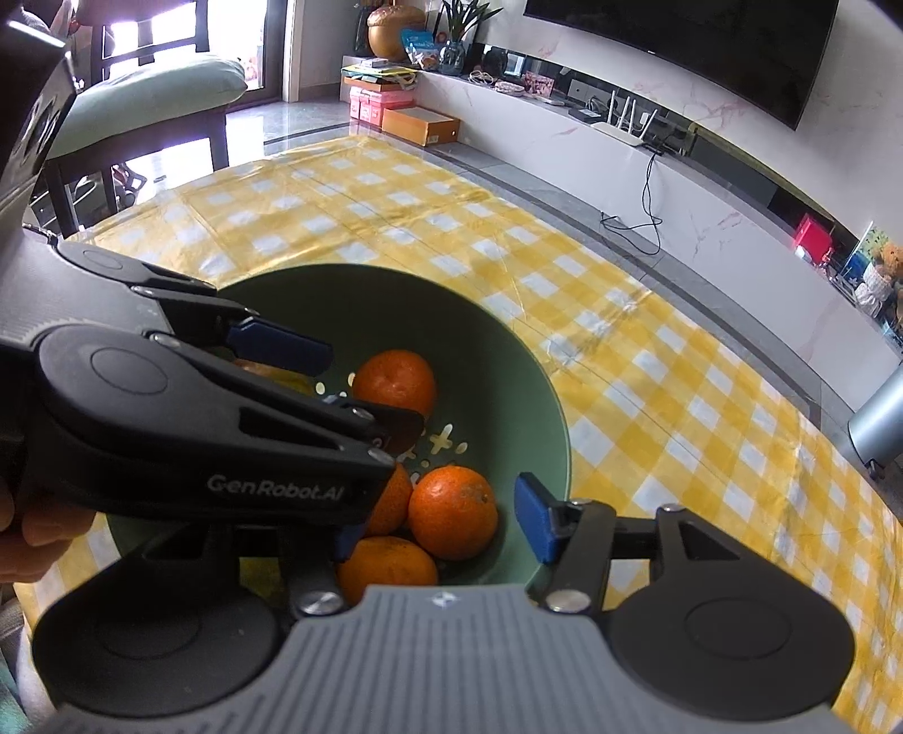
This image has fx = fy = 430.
1. Quick one: is the orange at (x=452, y=516) under 20 millimetres wide?
No.
2. From the green bowl at (x=500, y=406), how far is the bigger orange-yellow fruit at (x=396, y=378)? Answer in a sentence.
The distance of the green bowl at (x=500, y=406) from the bigger orange-yellow fruit at (x=396, y=378) is about 56 millimetres.
3. In this picture, how far from the camera is the bigger orange-yellow fruit at (x=396, y=378)? Answer in a sentence.
The bigger orange-yellow fruit at (x=396, y=378) lies at roughly 224 millimetres from the camera.
